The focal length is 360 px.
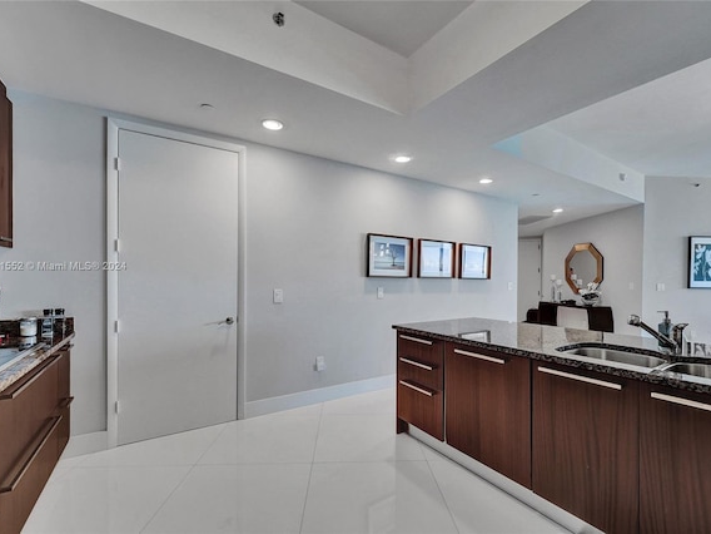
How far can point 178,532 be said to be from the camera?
1789 mm

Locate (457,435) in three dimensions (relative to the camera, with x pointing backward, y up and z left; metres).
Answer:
(-2.27, -1.08, -0.66)

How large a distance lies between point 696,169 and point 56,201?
7551mm

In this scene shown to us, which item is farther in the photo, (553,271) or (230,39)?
(553,271)

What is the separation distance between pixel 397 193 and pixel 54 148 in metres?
2.99

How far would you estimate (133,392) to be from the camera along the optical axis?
8.86 ft

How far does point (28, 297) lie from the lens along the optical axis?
2393 millimetres

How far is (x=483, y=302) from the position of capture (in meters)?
4.96

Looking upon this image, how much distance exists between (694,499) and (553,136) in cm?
355

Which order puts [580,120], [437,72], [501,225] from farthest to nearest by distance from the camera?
[501,225] → [580,120] → [437,72]

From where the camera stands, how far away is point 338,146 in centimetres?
321

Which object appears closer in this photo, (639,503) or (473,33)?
(639,503)

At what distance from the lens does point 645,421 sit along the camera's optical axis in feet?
4.64

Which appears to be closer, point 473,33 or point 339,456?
point 473,33

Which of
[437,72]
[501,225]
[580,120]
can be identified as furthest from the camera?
[501,225]

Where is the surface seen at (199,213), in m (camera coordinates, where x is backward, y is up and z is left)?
(-2.96, 0.43, 1.26)

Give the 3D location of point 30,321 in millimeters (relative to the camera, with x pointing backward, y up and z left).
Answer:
(-2189, -323, 1920)

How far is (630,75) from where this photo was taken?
195 cm

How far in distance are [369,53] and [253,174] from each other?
143cm

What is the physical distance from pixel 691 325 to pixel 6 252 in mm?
8362

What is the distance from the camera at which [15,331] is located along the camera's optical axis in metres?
2.30

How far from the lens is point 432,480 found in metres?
2.20

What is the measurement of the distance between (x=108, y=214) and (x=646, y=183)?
23.0 ft
